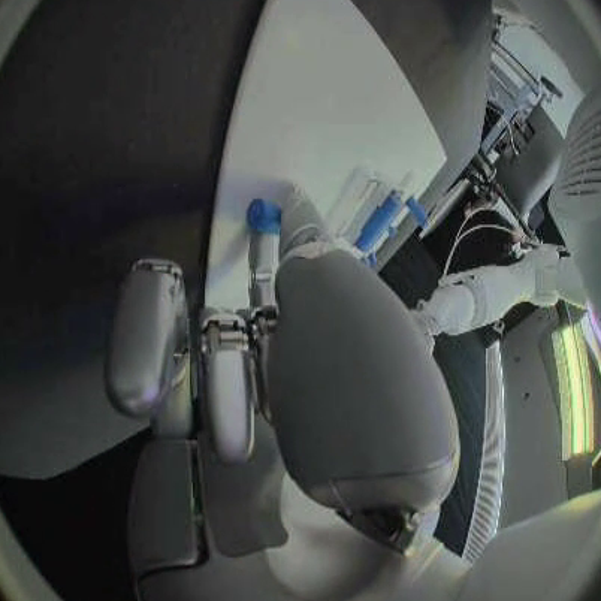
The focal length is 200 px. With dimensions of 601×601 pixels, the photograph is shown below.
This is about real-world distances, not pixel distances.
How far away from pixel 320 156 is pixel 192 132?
0.249 feet

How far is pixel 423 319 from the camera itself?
40.2 cm

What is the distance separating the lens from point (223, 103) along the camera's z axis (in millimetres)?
57

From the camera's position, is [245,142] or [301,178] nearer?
[245,142]

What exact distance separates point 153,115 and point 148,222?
0.038m

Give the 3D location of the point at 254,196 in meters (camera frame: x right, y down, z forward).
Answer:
(-0.025, -0.045, 0.102)

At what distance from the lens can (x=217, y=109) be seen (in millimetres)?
58

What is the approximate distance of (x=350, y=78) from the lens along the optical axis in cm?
7.6

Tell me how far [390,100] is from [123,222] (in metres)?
0.165

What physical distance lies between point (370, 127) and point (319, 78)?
0.201ft

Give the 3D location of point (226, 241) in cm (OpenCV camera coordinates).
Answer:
(-4.4, -2.8, 11.2)

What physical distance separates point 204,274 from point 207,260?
0.010 metres

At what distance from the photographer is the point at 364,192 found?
0.148 metres

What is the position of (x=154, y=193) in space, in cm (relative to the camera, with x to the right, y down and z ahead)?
(-5.9, -3.4, 6.4)

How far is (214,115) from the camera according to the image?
0.059 m

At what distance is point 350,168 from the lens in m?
0.136

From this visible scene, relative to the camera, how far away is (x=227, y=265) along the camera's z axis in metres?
0.131

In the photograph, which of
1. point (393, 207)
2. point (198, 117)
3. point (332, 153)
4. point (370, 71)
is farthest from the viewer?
point (393, 207)

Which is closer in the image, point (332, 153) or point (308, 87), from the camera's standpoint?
point (308, 87)

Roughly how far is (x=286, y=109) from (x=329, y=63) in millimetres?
27

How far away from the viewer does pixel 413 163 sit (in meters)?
0.198

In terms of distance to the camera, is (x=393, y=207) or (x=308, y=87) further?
(x=393, y=207)

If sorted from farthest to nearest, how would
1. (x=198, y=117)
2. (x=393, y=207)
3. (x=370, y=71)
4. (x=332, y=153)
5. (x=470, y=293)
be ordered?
(x=470, y=293)
(x=393, y=207)
(x=332, y=153)
(x=370, y=71)
(x=198, y=117)
